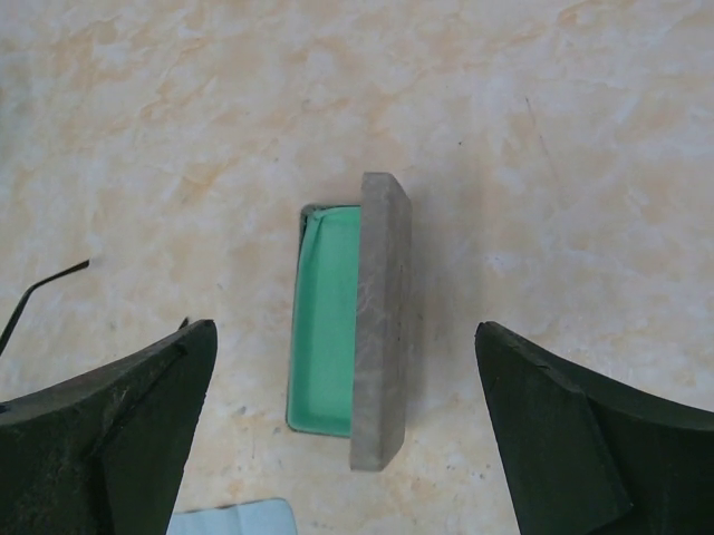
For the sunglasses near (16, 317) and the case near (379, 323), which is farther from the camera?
the sunglasses
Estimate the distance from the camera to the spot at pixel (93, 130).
0.399 m
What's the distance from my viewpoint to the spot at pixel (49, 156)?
0.408 m
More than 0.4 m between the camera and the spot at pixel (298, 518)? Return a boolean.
false
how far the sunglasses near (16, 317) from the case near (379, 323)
0.305 m
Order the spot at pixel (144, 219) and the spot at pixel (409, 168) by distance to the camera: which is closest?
the spot at pixel (409, 168)
